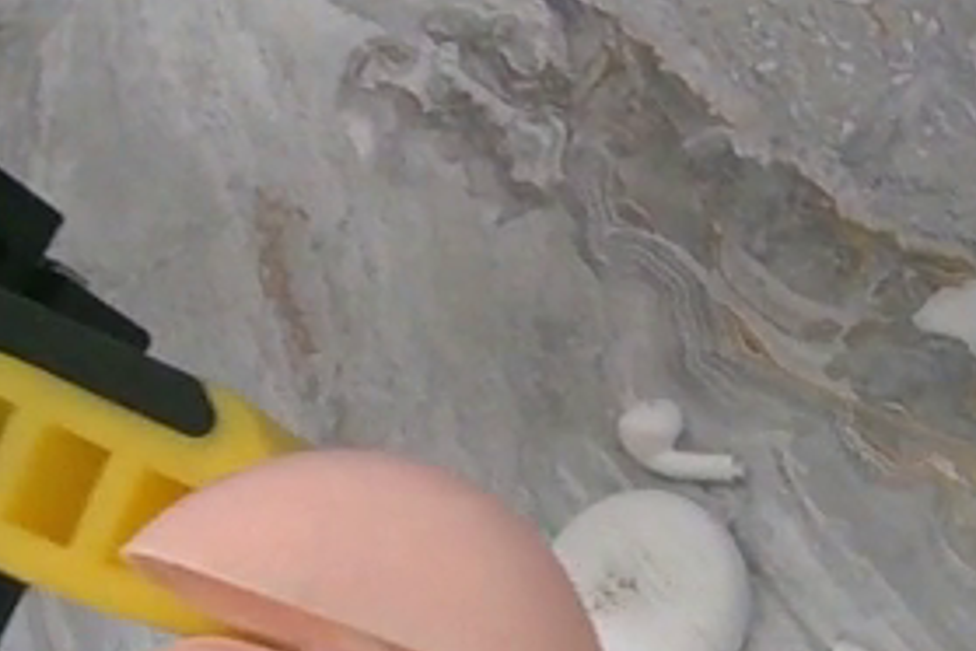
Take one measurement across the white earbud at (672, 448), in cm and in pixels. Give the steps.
Actual size ≈ 2.8 cm
Endpoints: (627, 408), (710, 482)
Size in pixels = √((710 − 627)² + (482 − 408)²) = 111 px
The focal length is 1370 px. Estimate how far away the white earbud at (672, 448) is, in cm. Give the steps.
Distance = focal length × actual size ÷ size in pixels = 1370 × 2.8 ÷ 111 = 34.6 cm
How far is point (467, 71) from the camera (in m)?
0.432
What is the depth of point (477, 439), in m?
0.364
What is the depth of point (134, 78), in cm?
50.9
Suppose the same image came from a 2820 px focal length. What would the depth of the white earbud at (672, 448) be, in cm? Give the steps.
Distance = focal length × actual size ÷ size in pixels = 2820 × 2.8 ÷ 111 = 71.1 cm
